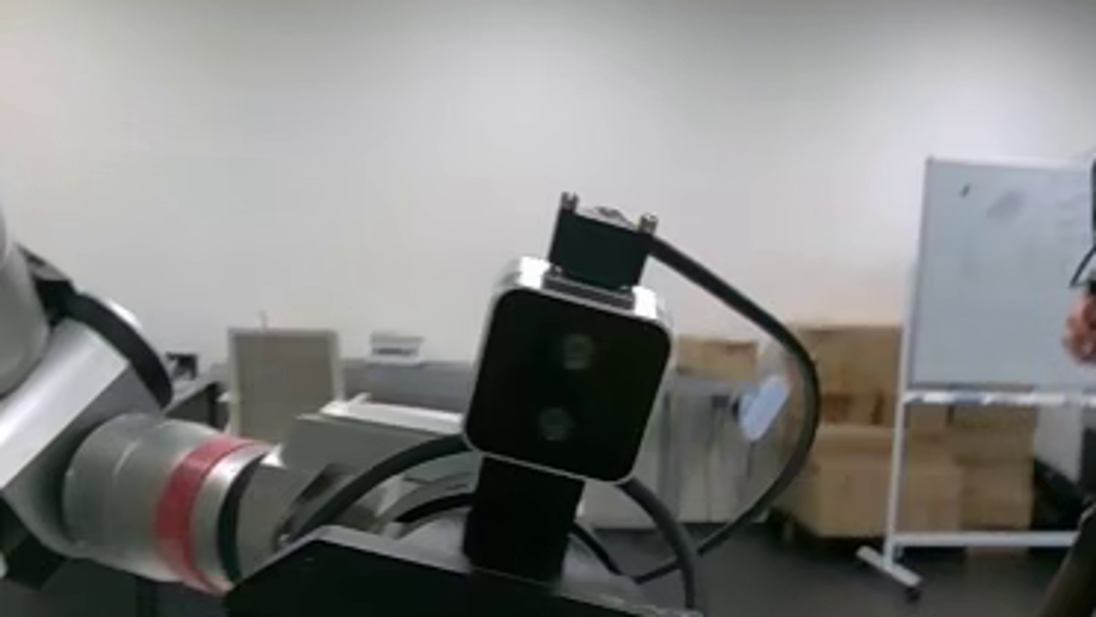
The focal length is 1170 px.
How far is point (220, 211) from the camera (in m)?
5.18
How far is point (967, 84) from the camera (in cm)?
574.8
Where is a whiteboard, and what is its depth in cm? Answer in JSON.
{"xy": [994, 270], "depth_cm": 486.5}
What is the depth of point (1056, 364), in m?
4.96
